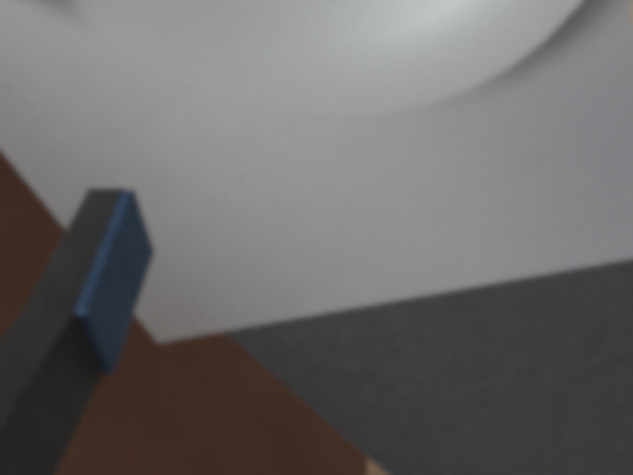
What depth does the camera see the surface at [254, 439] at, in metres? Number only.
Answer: 1.017
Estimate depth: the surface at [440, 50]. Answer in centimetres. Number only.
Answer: 39.3
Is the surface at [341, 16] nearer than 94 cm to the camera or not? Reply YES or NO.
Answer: YES
